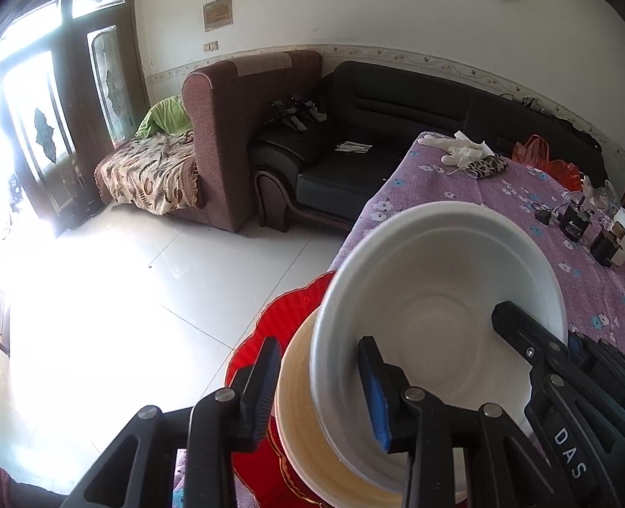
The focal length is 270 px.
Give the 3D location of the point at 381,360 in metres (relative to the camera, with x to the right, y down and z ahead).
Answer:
(0.026, 0.040, 0.093)

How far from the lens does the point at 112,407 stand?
29.95 inches

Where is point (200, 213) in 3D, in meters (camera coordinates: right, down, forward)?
(-0.646, -0.241, 1.429)

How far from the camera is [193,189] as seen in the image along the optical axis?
4.120 ft

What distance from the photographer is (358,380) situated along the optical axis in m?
0.105

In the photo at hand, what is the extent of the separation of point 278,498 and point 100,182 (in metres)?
2.487

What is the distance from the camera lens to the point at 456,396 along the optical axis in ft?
0.387

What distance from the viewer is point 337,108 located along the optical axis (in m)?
1.363

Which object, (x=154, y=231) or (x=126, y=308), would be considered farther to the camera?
(x=154, y=231)

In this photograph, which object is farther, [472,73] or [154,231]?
[154,231]

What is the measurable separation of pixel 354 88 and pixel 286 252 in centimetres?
102.3

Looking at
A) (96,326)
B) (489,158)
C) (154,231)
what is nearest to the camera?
(489,158)

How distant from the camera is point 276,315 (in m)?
0.171

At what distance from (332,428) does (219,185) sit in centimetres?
128.4

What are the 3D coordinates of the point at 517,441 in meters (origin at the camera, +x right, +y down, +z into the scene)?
(0.059, 0.052, 0.043)

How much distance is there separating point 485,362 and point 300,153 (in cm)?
116.5

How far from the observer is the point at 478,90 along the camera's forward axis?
107.0cm

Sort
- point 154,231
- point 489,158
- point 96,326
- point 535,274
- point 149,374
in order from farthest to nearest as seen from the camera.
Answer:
point 154,231 → point 96,326 → point 149,374 → point 489,158 → point 535,274

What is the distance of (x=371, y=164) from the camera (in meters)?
1.215

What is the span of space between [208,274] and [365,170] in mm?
924

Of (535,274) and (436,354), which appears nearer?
(535,274)

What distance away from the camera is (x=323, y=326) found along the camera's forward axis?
4.04 inches

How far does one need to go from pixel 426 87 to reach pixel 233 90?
100.5 centimetres
